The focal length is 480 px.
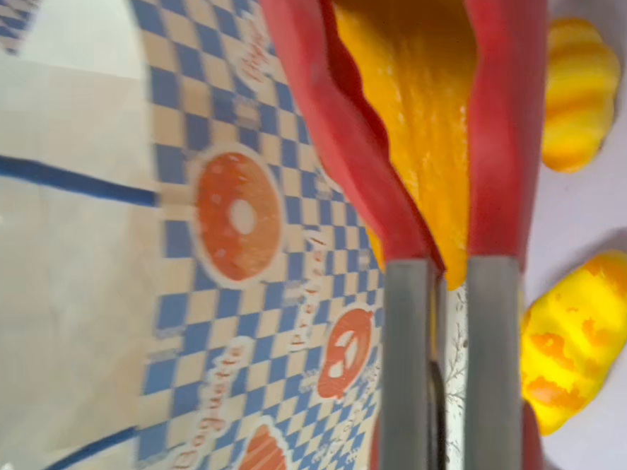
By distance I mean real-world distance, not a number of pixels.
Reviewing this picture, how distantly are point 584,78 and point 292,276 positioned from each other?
195 mm

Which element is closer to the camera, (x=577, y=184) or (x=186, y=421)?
(x=186, y=421)

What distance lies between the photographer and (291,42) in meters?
0.09

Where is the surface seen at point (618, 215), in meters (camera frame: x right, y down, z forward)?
(0.182, -0.012, 0.250)

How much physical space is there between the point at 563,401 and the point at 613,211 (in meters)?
0.11

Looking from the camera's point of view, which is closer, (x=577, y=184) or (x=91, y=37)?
(x=91, y=37)

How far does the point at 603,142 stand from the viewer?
0.26 metres

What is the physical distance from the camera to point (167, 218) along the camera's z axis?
0.18 meters

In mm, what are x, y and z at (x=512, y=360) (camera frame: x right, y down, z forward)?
(27, 16, 60)

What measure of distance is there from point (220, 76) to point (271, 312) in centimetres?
9.1

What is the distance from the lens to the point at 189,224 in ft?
0.62

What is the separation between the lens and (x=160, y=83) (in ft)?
0.62

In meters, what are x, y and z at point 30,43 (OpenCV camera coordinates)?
(-0.114, -0.075, 0.253)

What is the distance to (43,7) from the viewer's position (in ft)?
0.76

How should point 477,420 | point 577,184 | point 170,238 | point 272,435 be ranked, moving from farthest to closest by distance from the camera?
point 577,184 → point 272,435 → point 170,238 → point 477,420

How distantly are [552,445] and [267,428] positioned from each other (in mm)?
190

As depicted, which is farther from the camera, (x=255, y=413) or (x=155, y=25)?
(x=255, y=413)

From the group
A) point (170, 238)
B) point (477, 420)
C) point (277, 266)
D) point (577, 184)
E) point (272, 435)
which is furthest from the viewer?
point (577, 184)

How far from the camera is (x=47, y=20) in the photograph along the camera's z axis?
23.5 centimetres

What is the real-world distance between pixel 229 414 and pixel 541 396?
174mm

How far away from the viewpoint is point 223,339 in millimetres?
204

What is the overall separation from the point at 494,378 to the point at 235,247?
0.495 feet

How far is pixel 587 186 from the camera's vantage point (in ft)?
0.89
